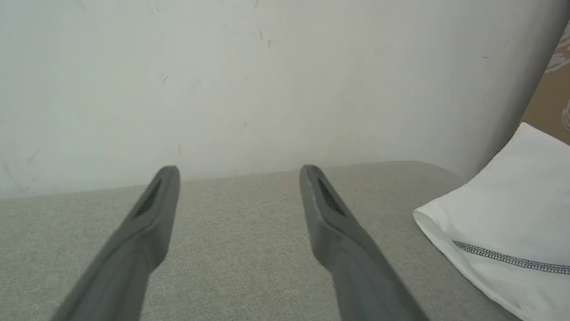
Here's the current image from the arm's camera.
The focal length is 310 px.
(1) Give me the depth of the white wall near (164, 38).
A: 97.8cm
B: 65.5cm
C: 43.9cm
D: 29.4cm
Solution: C
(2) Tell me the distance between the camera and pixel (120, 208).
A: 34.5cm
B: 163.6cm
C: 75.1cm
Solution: A
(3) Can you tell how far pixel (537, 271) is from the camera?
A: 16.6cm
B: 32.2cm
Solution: B
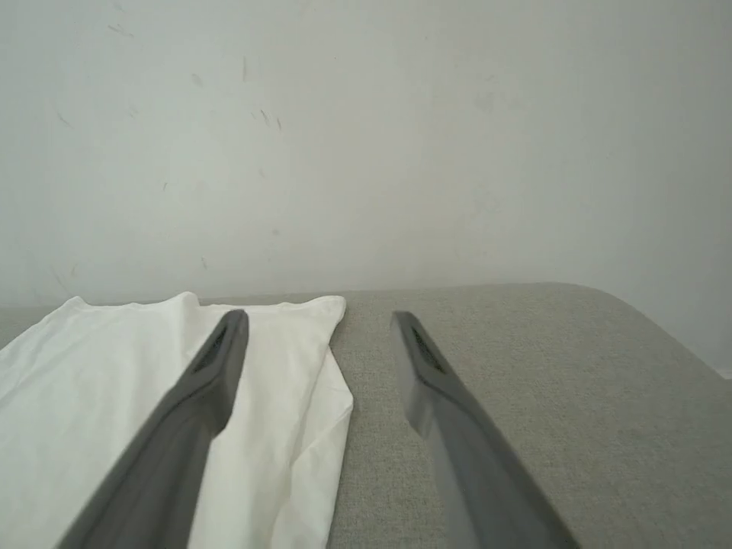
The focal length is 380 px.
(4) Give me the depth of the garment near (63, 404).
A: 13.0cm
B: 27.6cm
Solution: B
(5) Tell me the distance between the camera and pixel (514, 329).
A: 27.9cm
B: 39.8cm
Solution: B
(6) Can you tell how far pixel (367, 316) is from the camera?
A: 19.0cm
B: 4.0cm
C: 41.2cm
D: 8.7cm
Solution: C
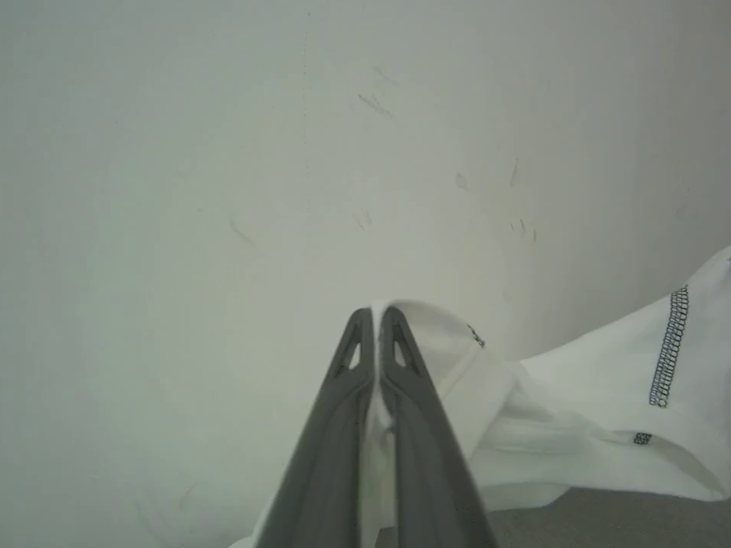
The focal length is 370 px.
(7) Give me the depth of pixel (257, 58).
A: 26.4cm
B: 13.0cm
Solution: A
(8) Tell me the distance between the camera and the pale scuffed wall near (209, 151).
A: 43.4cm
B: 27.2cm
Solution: B
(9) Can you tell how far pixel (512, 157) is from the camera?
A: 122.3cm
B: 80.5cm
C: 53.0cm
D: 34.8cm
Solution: D
